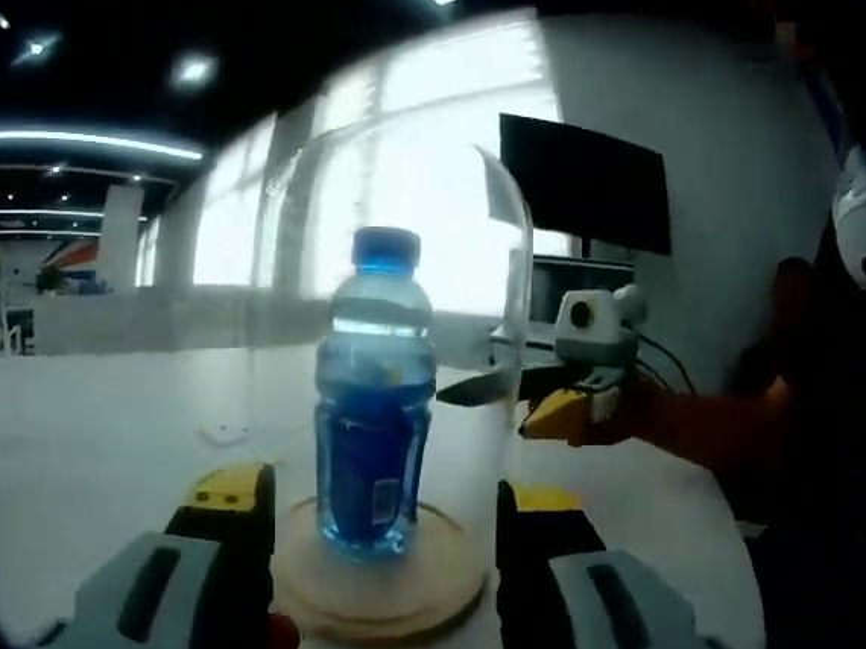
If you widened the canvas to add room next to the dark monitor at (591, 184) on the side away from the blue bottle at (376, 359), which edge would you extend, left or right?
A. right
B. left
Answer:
A.
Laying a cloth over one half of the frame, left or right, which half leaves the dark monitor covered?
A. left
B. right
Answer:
B.
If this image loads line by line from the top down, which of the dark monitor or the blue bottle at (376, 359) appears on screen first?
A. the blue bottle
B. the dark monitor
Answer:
B.
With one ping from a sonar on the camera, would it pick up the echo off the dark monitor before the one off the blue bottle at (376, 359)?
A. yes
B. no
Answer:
B.
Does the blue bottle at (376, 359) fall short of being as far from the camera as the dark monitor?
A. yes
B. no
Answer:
A.
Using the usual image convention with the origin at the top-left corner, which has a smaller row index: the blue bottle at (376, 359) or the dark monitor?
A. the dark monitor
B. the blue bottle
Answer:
A.
